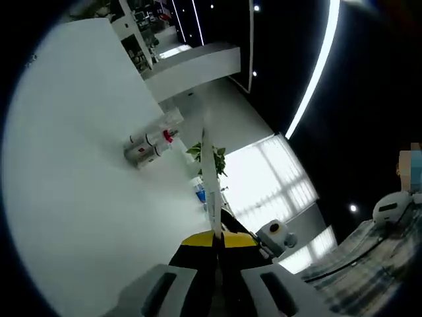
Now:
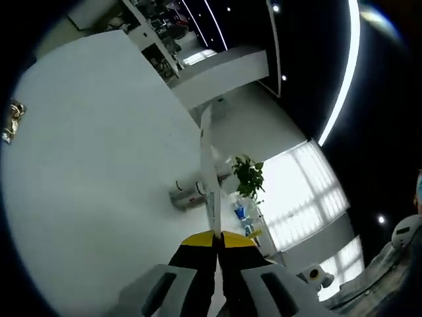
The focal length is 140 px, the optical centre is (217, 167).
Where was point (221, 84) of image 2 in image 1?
[193, 78]
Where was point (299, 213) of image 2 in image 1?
[266, 204]
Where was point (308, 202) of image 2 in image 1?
[276, 193]
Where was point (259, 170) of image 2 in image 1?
[221, 155]
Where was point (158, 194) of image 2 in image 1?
[114, 144]
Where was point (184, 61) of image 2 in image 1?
[160, 55]
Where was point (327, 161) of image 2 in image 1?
[294, 154]
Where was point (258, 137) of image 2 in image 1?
[225, 130]
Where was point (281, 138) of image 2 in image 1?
[248, 131]
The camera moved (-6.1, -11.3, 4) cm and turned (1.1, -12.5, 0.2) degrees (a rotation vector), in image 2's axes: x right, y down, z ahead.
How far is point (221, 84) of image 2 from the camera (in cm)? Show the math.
Match in image 1: (193, 78)
Lens distortion: too large to triangulate
Depth by eye ≈ 245.1 cm
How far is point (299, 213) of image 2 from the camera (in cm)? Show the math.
Match in image 1: (266, 204)
Lens distortion: too large to triangulate
Depth by eye ≈ 211.2 cm
